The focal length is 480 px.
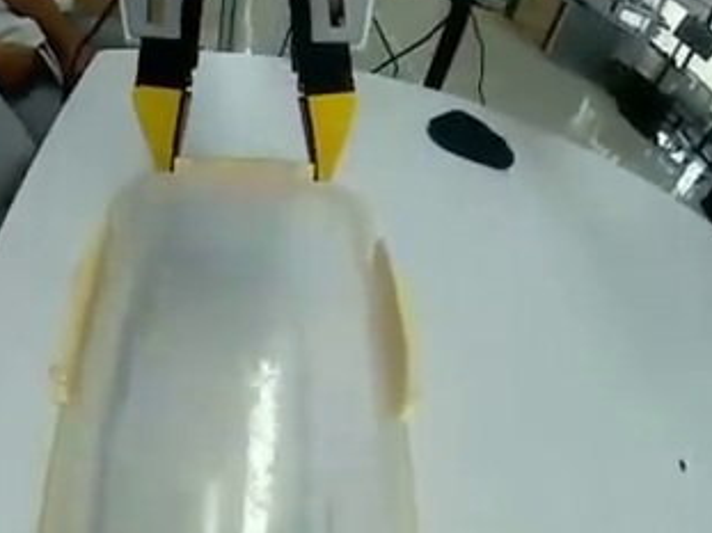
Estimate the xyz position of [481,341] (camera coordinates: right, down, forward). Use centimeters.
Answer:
(9.5, 5.1, 35.1)

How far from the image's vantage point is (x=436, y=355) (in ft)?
1.074

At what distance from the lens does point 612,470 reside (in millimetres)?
321

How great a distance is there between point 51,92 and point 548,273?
856 mm

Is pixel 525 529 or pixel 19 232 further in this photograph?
pixel 19 232

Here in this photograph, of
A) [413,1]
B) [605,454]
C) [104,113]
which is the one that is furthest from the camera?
[413,1]

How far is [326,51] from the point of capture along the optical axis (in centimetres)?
19.3

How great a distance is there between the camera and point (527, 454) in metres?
0.301

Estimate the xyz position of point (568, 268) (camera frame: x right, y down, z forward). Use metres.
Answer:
(0.218, -0.009, 0.459)

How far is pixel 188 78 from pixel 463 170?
0.364 m

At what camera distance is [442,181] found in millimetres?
476

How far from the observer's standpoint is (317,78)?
0.196 meters

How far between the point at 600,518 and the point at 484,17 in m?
5.077

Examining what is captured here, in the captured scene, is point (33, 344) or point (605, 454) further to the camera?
point (605, 454)

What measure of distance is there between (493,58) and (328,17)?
145.84 inches

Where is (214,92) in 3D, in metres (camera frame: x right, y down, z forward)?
(-0.136, -0.190, 0.476)

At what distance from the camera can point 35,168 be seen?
338mm

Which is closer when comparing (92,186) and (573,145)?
(92,186)

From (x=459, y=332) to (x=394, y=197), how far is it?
0.141 meters

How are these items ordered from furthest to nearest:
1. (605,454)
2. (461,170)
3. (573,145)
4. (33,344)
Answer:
(573,145), (461,170), (605,454), (33,344)

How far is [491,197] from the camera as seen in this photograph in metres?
0.488

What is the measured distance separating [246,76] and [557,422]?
46.3 cm

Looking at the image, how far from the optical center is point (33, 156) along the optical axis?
0.358 metres
